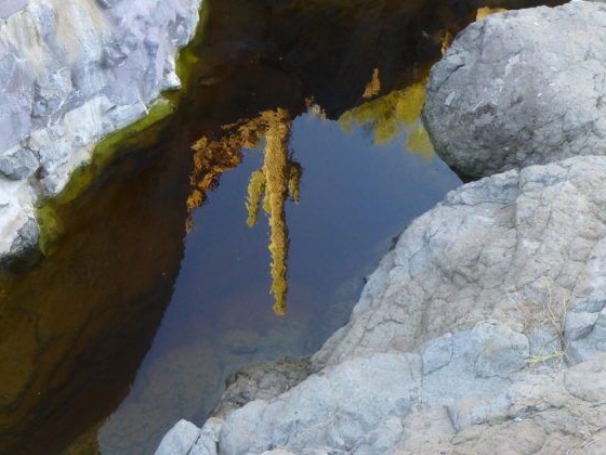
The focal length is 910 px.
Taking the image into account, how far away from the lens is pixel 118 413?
25.8ft

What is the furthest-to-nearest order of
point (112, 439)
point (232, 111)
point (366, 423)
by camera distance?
point (232, 111)
point (112, 439)
point (366, 423)

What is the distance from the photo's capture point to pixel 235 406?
758 centimetres

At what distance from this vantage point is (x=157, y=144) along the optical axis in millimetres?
10326

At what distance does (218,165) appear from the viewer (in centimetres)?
1029

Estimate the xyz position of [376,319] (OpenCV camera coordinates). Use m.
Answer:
(0.61, 0.77, 7.72)

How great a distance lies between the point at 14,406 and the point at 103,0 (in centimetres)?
402

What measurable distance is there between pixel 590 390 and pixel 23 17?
571 cm

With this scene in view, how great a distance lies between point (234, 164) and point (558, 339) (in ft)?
16.0

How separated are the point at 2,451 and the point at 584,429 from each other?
15.5 ft

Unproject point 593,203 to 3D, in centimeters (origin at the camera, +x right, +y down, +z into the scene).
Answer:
(232, -19, 744)

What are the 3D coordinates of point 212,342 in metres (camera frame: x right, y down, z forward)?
(-0.85, 1.08, 8.47)

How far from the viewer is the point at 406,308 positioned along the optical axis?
7.68m

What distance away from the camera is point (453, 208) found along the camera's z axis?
845 centimetres

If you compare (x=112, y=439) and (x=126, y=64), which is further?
(x=126, y=64)

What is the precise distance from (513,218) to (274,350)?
2.44m

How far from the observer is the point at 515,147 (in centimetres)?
955

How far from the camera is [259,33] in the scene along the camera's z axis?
12.0m

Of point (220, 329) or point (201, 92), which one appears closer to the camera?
point (220, 329)

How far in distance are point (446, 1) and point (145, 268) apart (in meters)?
6.09

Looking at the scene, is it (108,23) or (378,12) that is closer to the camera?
(108,23)

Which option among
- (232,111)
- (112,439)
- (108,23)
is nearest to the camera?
(112,439)

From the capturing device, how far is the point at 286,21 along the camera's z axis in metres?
12.3
